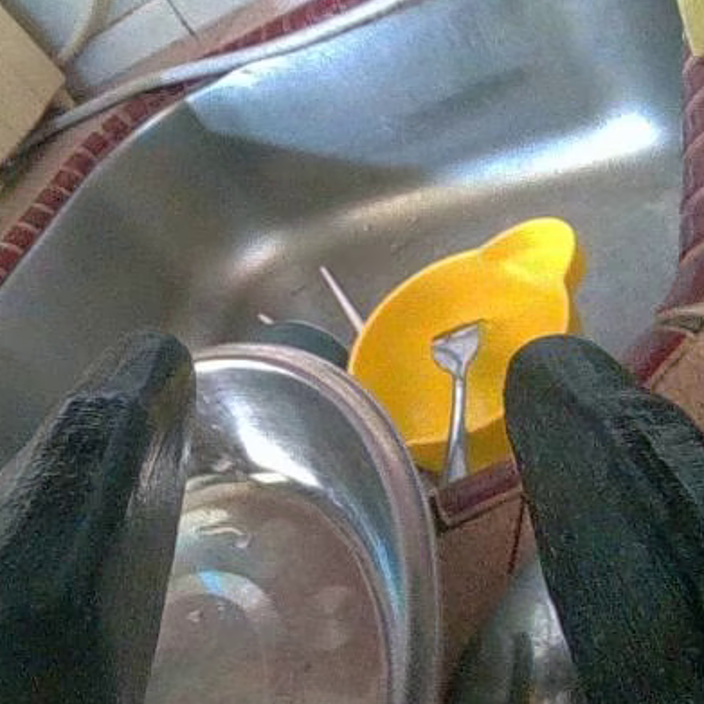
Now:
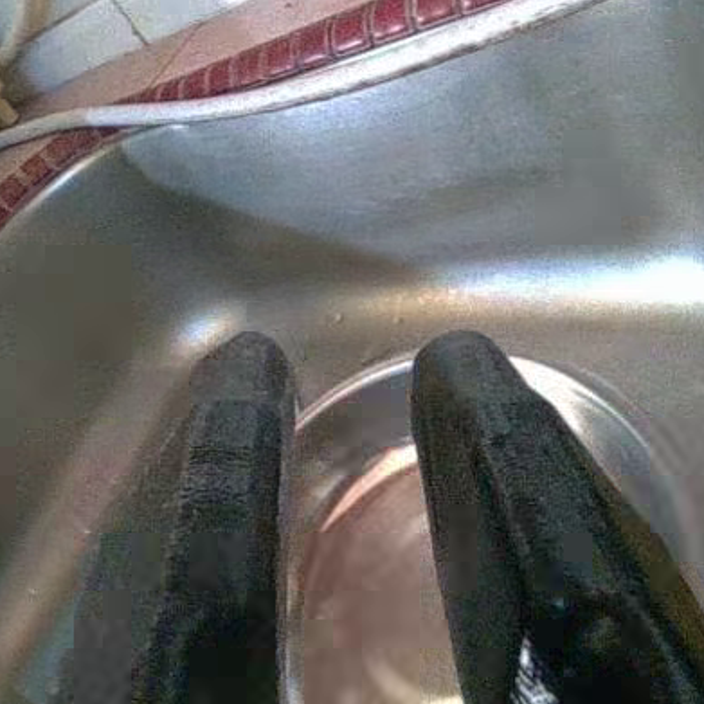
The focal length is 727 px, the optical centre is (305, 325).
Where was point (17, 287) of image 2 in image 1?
[101, 220]
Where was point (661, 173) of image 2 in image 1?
[603, 52]
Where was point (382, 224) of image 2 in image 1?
[401, 137]
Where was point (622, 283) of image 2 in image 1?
[583, 152]
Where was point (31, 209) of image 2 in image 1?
[112, 158]
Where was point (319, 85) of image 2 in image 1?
[359, 19]
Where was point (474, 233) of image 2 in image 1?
[472, 133]
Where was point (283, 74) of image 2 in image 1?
[329, 15]
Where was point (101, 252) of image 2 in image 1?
[167, 193]
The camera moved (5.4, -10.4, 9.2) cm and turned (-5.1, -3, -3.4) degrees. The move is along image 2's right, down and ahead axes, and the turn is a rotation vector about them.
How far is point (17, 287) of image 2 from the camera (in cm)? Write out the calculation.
Same point in image 1: (101, 220)
Lens distortion: small
Corrected for the turn = (101, 220) rotated by (5.1, 3, 3.4) degrees = (147, 144)
Parallax in y = 144 - 287 = -143 px
Pixels from centre = 144 - 325 = -181 px
Depth = (focal length × move down - pixels from centre × move ahead) / parallax = (727 × (-10.4) - (-181) × 9.2) / (-143) = (-7560.8 - (-1665.2)) / (-143) = -5895.6 / (-143) = 41.2 cm
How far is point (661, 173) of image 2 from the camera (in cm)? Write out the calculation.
Same point in image 1: (603, 52)
Lens distortion: small
Corrected for the turn = (603, 52) rotated by (5.1, 3, 3.4) degrees = (680, -12)
Parallax in y = -12 - 173 = -185 px
Pixels from centre = -12 - 325 = -337 px
Depth = (focal length × move down - pixels from centre × move ahead) / parallax = (727 × (-10.4) - (-337) × 9.2) / (-185) = (-7560.8 - (-3100.4)) / (-185) = -4460.4 / (-185) = 24.1 cm
